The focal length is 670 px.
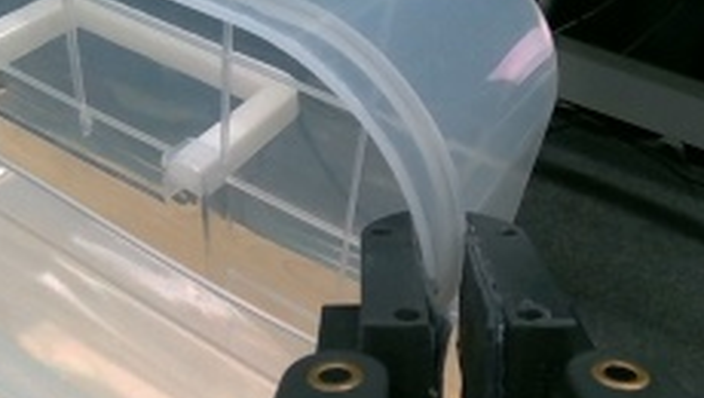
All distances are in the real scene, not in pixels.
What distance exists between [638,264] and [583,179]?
0.321 meters

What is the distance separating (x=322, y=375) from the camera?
71 mm

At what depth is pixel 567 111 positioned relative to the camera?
198.8 centimetres

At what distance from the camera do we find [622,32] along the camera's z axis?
5.417 ft

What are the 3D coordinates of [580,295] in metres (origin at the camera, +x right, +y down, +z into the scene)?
(0.494, 0.209, 1.412)

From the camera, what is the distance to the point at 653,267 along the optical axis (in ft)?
4.941

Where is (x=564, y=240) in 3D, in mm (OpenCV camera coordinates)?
(504, 98, 1550)

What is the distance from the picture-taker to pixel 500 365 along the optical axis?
0.078 metres

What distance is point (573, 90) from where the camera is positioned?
1.562m

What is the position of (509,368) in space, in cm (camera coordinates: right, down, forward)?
(1.9, 2.0, 7.7)

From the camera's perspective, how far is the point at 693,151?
6.083 ft

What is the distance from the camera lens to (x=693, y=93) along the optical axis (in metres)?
1.434

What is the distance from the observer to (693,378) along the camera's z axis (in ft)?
4.171
